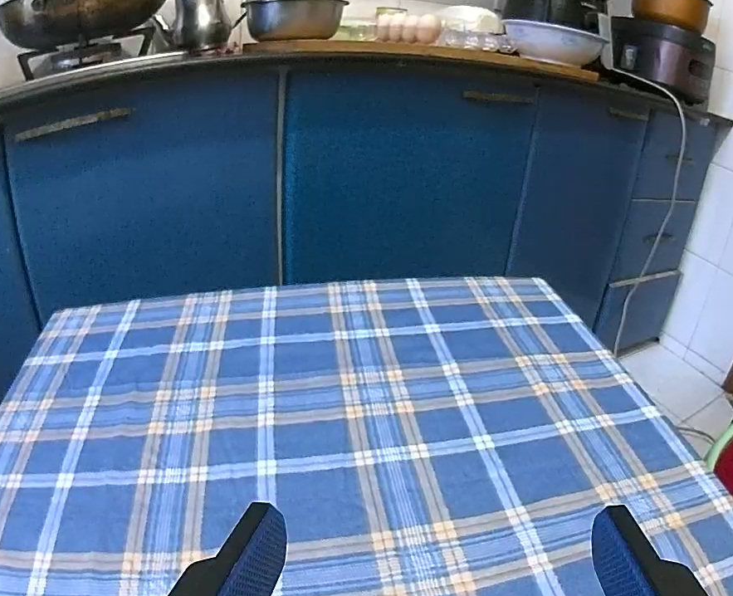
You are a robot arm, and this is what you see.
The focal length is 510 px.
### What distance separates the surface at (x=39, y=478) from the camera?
Looks like 30.0 cm.

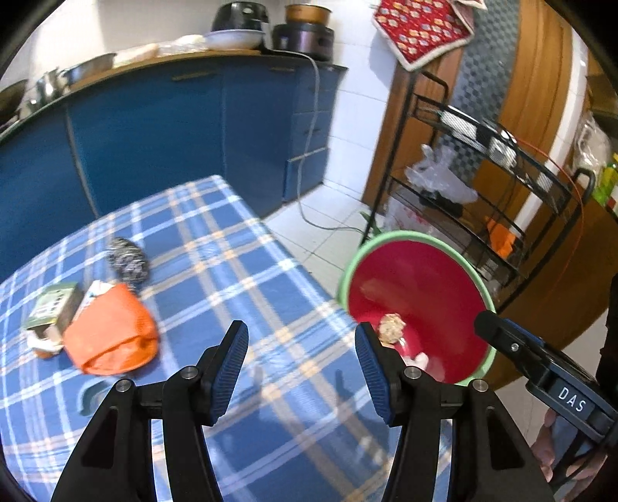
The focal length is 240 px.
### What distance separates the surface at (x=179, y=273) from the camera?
Looks like 23.9 cm.

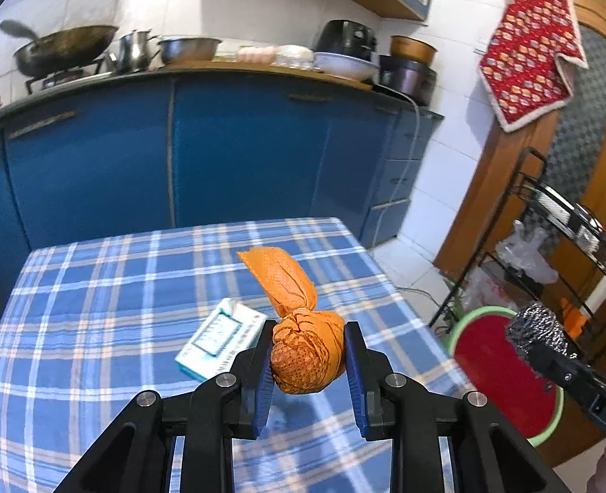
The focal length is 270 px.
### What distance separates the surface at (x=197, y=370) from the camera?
Looks like 19.8 cm.

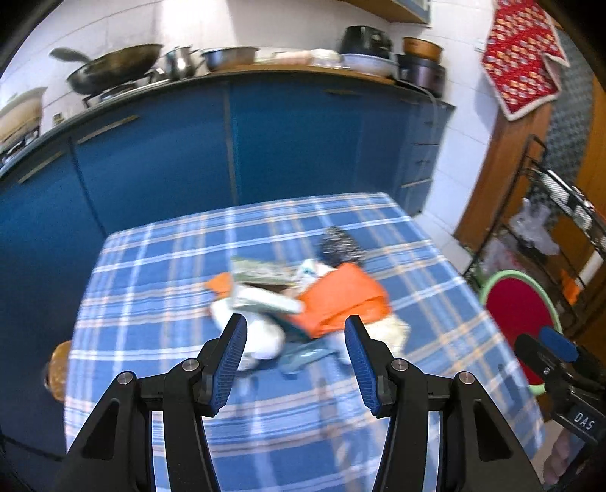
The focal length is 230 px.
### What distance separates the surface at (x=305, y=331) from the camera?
Looks like 20.3 cm.

